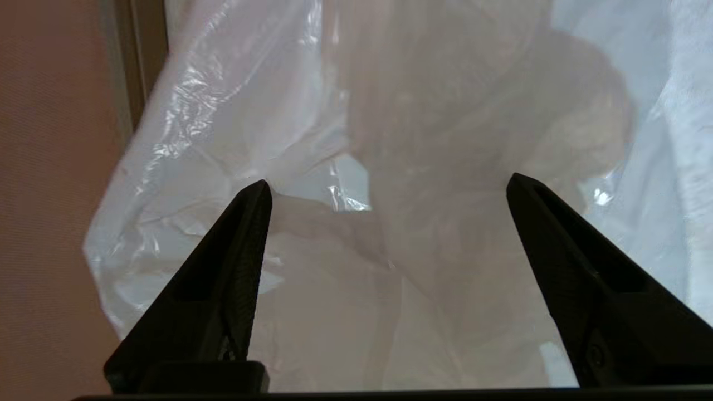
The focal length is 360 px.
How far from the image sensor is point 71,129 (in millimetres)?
230

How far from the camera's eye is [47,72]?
213 mm

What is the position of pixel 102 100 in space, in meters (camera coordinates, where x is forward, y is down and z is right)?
(0.245, -0.069, -0.170)

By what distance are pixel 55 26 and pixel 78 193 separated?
10.0 centimetres

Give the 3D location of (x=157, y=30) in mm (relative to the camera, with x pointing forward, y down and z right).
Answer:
(278, -132, -150)

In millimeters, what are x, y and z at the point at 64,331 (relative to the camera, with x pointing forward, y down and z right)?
(243, 86, -194)

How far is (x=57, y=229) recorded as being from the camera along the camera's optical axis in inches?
9.07

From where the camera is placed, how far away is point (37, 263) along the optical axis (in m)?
0.22

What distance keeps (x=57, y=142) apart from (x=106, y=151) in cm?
3.1

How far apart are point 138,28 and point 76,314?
0.21 metres

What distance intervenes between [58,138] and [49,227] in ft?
0.18

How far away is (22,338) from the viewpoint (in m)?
0.22

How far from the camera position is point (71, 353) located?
0.25 m

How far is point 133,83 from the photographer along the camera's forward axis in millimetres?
265

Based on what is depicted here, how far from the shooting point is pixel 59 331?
240 millimetres

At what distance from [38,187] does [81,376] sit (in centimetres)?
13.9

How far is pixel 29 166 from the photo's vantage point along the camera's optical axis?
0.21 meters

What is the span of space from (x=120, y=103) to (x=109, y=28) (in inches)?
1.90
